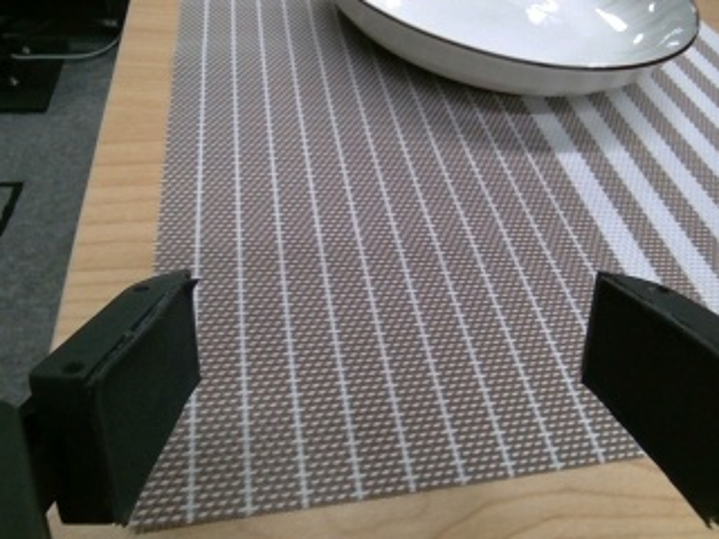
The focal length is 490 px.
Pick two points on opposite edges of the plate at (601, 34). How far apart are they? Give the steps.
Real span ≈ 12.3 cm
Edges: (387, 48), (686, 48)
Apparent span = 686 − 387 = 299 px
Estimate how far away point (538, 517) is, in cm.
11.5
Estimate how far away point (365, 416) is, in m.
0.125
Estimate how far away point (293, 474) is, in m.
0.115
